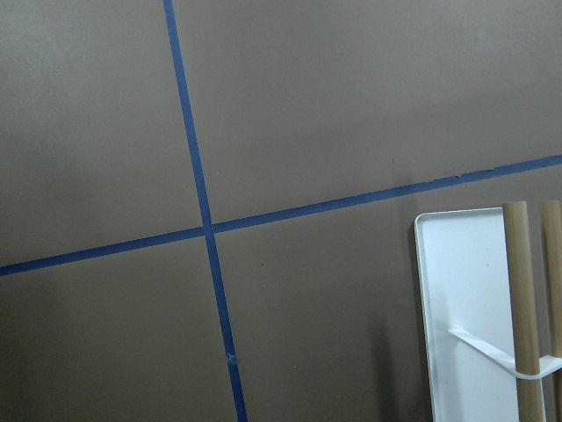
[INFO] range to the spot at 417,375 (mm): 409
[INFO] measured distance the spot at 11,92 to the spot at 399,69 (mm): 424
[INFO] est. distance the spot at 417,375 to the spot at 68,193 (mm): 409
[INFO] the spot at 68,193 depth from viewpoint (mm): 438
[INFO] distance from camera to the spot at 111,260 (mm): 431
